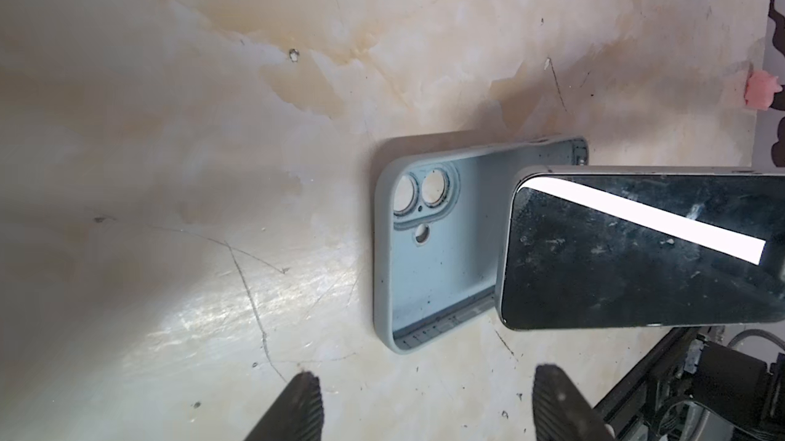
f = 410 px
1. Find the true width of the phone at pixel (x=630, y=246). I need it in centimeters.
Width-wise, the phone at pixel (x=630, y=246) comes in at 7.1 cm.
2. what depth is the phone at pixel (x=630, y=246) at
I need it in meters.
The phone at pixel (x=630, y=246) is at a depth of 0.174 m.
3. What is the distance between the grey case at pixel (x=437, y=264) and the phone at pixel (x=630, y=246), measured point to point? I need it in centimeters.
A string stretched from the grey case at pixel (x=437, y=264) to the phone at pixel (x=630, y=246) would measure 8.2 cm.
